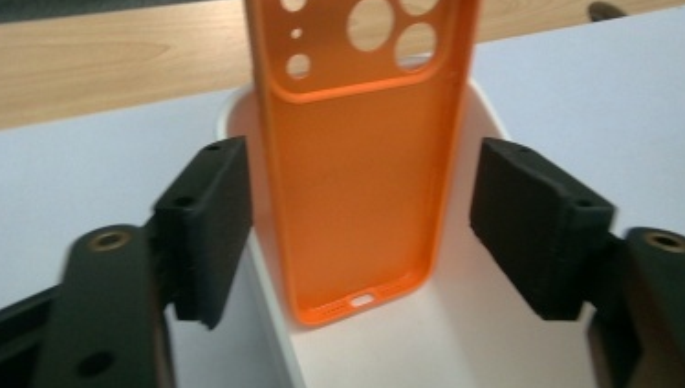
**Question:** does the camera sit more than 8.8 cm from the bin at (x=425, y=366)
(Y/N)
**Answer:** Y

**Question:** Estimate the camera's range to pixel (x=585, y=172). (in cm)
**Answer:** 26.8 cm

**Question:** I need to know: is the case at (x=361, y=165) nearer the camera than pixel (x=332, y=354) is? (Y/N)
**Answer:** Y

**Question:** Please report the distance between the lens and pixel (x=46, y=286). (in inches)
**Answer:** 6.8 in

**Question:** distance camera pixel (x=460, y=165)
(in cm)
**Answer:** 16.7 cm

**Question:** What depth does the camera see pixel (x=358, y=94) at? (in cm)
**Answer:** 13.7 cm

